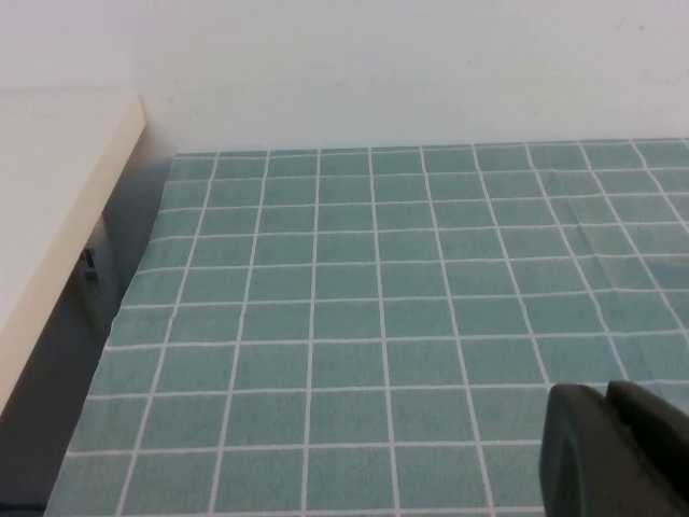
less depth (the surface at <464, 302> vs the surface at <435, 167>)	The surface at <464, 302>.
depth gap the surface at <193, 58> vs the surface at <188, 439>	20.1 cm.
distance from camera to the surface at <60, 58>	57.3 cm.
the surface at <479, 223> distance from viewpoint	52.6 cm.
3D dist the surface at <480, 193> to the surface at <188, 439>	32.1 cm.
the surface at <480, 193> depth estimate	56.0 cm.
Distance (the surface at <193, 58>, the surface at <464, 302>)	32.1 cm.
